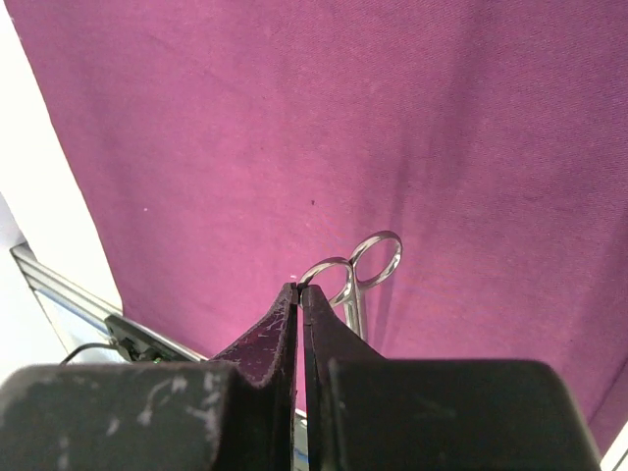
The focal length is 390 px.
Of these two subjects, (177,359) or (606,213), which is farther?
(177,359)

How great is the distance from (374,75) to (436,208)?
0.062 metres

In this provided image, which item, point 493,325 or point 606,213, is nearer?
point 606,213

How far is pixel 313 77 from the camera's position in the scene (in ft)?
0.551

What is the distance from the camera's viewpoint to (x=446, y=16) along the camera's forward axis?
131mm

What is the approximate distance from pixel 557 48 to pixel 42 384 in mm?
151

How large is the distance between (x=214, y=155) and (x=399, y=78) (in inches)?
4.72

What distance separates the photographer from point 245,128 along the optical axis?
0.665ft

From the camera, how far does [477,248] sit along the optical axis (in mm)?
169

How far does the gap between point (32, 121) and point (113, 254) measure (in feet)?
0.430

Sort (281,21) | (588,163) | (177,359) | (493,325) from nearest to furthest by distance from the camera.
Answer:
(588,163) < (281,21) < (493,325) < (177,359)

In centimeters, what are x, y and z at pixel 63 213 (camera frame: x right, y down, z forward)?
(-25.1, -2.6, 38.2)

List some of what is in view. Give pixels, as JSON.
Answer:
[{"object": "rings", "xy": [378, 257]}]

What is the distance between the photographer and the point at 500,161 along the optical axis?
5.73 inches

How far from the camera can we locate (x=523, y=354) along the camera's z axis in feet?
0.603

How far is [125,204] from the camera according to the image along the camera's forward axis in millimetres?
307

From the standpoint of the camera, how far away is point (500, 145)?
143 mm

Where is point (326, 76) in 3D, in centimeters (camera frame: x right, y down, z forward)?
(0.5, -7.0, 16.5)
